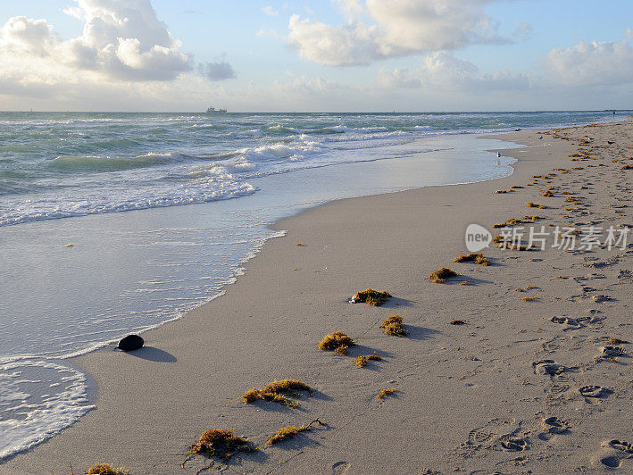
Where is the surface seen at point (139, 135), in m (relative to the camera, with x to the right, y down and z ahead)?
(-11.85, -6.85, 32.73)

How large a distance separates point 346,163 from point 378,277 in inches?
522

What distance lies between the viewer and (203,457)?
2589 millimetres

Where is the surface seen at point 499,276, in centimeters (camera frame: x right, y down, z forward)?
(197, 42, 534)

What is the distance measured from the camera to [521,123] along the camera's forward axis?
201 feet

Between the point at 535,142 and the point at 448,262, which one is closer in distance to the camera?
the point at 448,262

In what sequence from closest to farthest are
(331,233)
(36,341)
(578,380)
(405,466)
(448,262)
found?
(405,466) → (578,380) → (36,341) → (448,262) → (331,233)

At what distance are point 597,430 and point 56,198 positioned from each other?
36.5ft

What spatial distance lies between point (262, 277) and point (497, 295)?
251 cm

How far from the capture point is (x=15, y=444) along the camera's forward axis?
8.95 ft

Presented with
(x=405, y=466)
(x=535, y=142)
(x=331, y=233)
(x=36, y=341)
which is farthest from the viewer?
(x=535, y=142)

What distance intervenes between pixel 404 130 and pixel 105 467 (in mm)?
46219

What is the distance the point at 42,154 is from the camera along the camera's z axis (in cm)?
1968

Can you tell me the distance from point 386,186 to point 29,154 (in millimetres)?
15475

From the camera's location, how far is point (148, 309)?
4670mm

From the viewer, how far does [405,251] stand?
6.46 metres

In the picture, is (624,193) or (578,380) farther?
(624,193)

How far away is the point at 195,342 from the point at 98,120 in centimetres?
6517

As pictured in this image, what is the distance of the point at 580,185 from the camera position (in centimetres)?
1088

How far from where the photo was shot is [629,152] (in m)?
17.3

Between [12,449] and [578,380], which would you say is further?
[578,380]

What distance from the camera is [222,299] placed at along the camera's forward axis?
194 inches

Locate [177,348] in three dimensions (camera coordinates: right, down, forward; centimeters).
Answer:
(-111, 88, 389)
